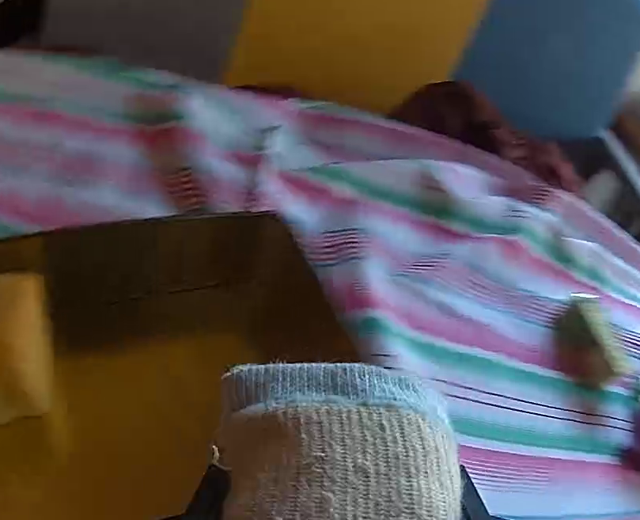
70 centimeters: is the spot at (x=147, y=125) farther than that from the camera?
no
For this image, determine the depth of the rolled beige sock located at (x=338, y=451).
~8.6 centimeters
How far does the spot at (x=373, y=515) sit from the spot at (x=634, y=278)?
~51.3 centimeters
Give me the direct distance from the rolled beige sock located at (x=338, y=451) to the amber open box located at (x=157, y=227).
~14.1 centimeters
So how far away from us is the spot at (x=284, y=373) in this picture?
~10.3 centimeters
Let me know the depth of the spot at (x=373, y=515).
~7.8 centimeters
